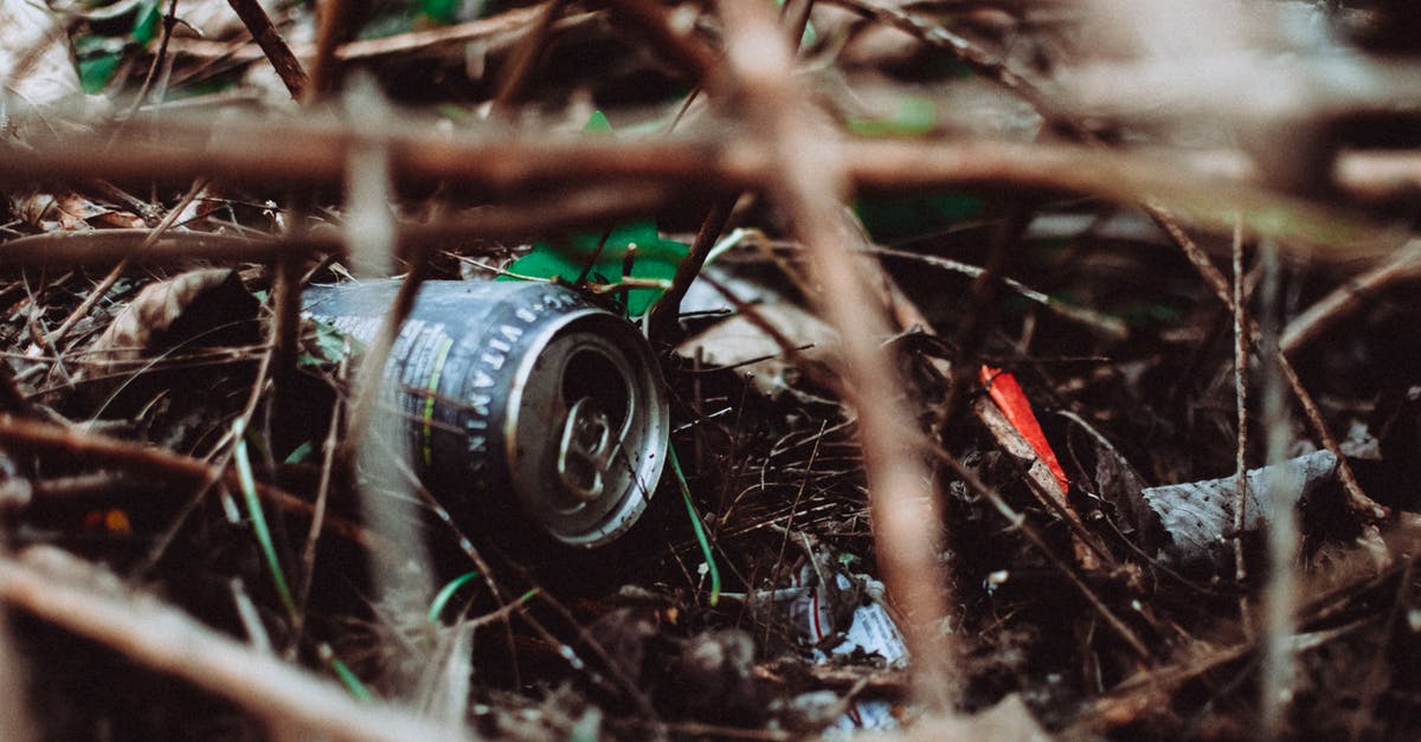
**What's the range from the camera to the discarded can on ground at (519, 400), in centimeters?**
21.0 centimeters

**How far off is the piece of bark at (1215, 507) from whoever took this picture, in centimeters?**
24.9 centimeters

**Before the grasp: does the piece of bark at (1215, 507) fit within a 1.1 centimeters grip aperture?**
no

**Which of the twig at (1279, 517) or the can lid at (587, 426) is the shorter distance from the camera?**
the twig

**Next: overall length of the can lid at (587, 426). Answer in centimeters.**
5.5 centimeters

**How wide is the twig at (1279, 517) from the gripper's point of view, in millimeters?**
5 millimeters

